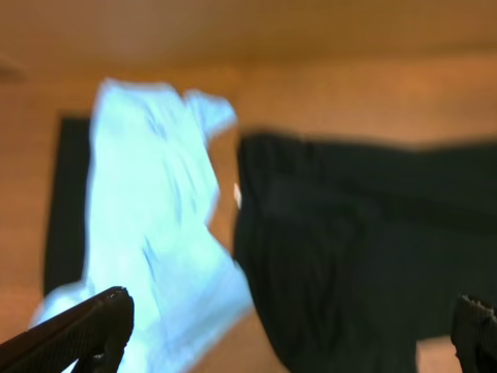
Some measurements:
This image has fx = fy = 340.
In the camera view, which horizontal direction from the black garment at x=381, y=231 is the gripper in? left
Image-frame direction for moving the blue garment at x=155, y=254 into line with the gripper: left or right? right
